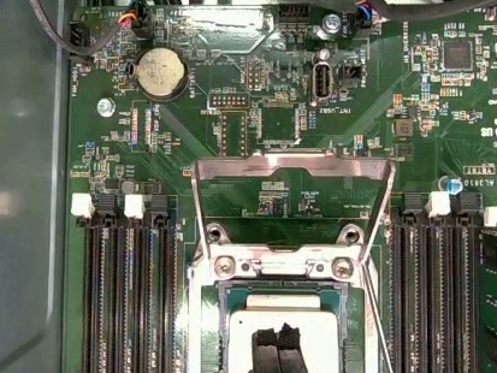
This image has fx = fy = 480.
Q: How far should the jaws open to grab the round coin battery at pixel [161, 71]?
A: 2.3 centimetres.
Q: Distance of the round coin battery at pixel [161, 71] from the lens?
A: 19.5 centimetres.
